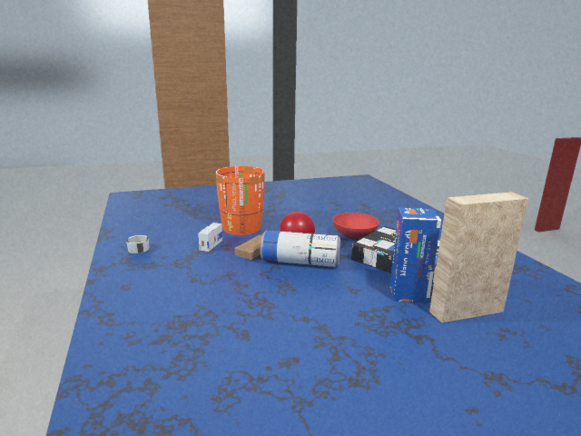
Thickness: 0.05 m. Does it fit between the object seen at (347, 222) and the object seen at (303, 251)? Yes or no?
Yes
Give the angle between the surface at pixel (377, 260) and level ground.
90°
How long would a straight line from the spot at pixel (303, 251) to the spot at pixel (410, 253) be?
0.18 m
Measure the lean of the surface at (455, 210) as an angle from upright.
1°
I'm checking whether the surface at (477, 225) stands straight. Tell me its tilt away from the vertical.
0°
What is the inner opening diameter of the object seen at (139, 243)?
0.03 m
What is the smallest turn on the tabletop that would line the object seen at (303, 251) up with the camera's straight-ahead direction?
81°
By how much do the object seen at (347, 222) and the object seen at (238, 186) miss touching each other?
0.14 m
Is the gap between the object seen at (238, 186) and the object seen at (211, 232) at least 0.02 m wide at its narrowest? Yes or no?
Yes
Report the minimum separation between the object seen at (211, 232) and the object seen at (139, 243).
0.09 m
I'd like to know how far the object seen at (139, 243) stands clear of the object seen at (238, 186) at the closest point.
0.15 m
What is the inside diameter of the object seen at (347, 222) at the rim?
0.09 m
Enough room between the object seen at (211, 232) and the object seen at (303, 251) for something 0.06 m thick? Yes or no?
Yes
